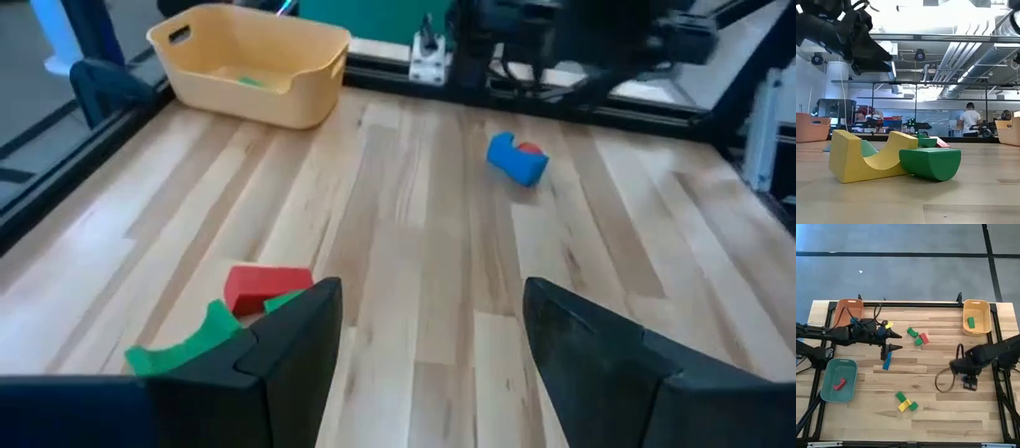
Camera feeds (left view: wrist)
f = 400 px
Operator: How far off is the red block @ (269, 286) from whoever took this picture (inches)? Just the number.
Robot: 11.5
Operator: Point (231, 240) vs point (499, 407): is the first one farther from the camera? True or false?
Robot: true
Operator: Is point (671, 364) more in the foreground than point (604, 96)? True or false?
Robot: true
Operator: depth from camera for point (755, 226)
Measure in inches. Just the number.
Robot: 17.6
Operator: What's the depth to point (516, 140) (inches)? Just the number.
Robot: 20.4
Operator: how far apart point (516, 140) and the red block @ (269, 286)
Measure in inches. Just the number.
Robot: 14.4
